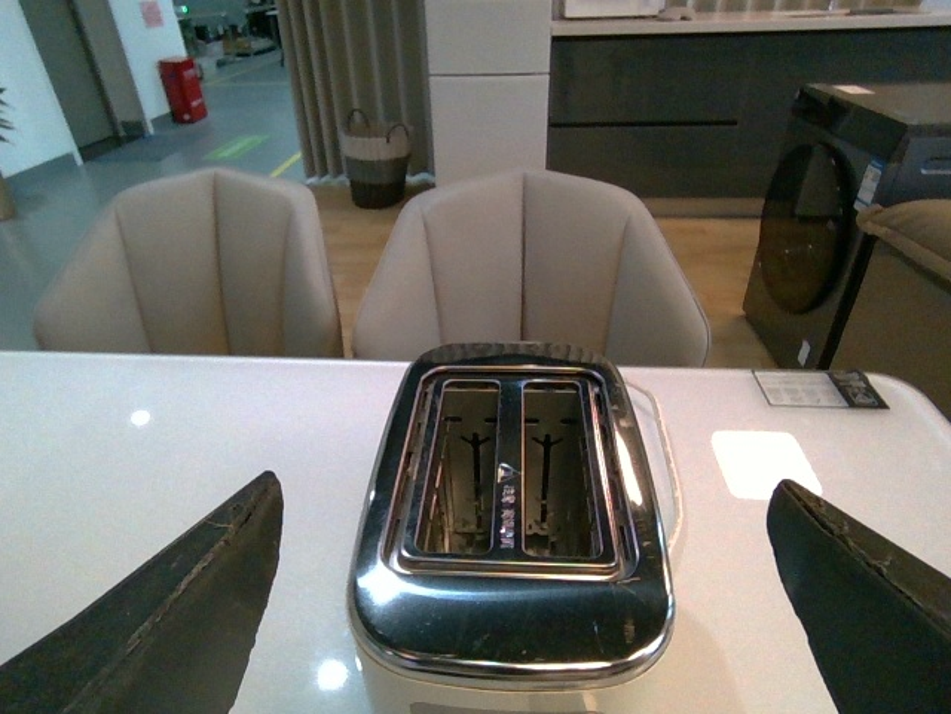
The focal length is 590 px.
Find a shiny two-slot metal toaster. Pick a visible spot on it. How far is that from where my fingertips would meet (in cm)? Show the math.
Where the fingertips would meet: at (521, 496), depth ≈ 10.0 cm
Shiny two-slot metal toaster: at (510, 579), depth ≈ 26.8 cm
Forward = object depth - fingertip depth = 26.8 - 10.0 = 16.8 cm
Right of the fingertips ≈ 0.8 cm
Down from the fingertips ≈ 7.5 cm
Straight-line distance = √(forward² + right² + down²) = √(16.8² + 0.8² + 7.5²) = 18.4 cm
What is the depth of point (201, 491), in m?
0.59
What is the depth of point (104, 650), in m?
0.06
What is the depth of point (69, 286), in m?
0.89
